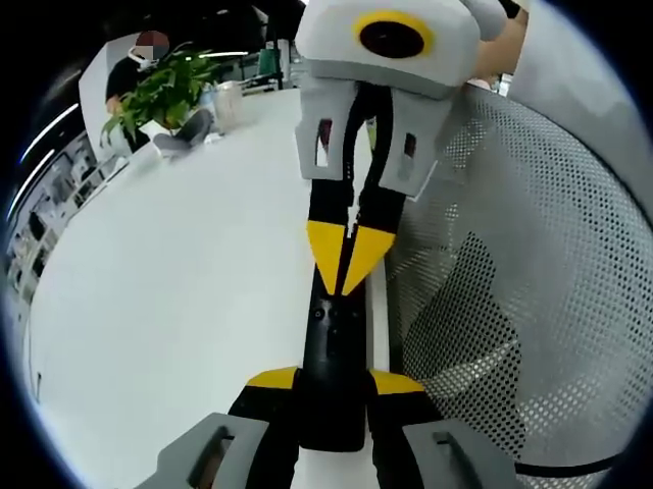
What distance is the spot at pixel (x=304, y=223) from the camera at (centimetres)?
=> Its depth is about 20.8 cm.
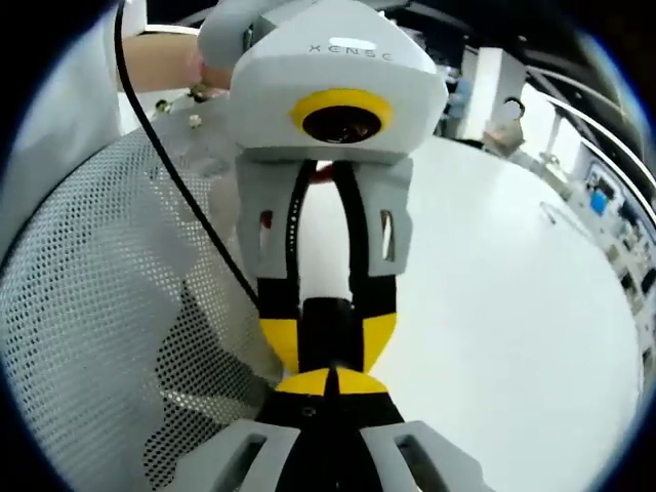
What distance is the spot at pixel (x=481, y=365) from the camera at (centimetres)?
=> Its depth is about 13.5 cm.
